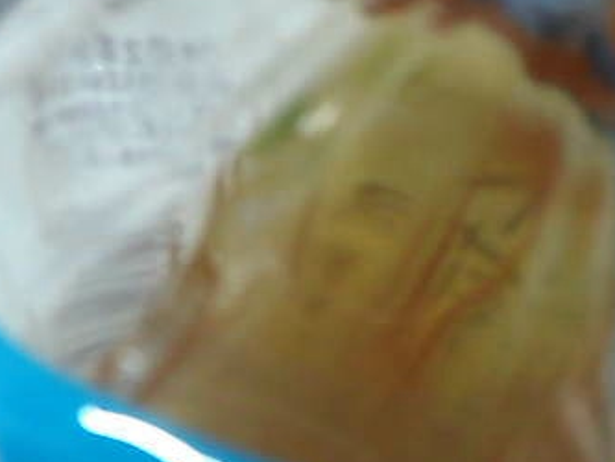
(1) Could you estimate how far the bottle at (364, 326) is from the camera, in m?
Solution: Approx. 0.156 metres
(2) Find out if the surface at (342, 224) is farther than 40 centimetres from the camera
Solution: Nope
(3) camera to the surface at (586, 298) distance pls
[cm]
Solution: Approx. 17.6 centimetres
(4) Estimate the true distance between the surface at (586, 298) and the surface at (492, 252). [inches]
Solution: Approx. 0.8 inches
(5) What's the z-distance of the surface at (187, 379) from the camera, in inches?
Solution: Approx. 5.5 inches
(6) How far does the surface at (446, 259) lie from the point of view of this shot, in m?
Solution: Approx. 0.172 metres
